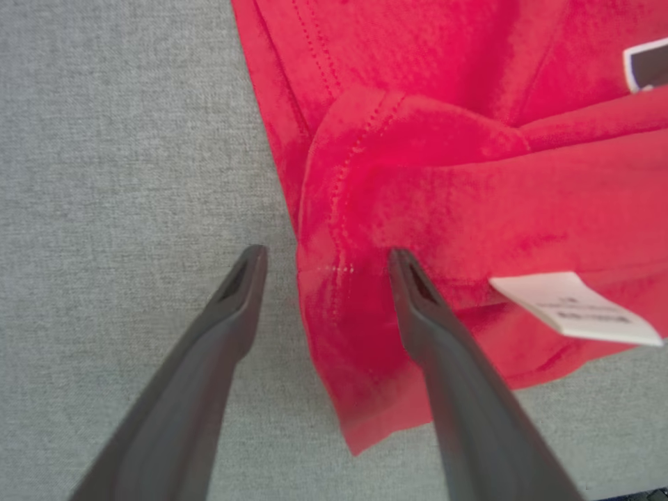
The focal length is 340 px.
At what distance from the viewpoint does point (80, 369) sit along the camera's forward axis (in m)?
0.133

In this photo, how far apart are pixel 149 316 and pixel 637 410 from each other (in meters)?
0.227

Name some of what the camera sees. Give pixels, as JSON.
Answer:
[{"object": "white care label", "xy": [575, 316]}]

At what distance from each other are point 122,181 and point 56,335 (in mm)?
69

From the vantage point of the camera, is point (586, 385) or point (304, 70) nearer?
point (304, 70)

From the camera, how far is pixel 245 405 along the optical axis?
0.143 meters

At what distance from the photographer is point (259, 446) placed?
150 mm

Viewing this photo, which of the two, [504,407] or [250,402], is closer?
[504,407]

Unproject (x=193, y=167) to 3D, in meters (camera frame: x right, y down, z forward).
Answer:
(-0.053, -0.031, 0.124)

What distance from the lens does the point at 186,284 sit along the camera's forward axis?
131mm

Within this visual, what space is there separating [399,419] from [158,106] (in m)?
0.152

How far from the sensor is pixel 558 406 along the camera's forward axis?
159 mm

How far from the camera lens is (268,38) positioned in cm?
11.8

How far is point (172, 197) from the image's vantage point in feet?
0.410

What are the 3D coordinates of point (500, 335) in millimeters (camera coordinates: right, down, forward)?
(66, 34, 138)

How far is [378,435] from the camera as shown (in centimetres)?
14.3

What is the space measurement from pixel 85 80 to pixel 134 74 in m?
0.019

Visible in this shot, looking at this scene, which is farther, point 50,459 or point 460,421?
point 50,459
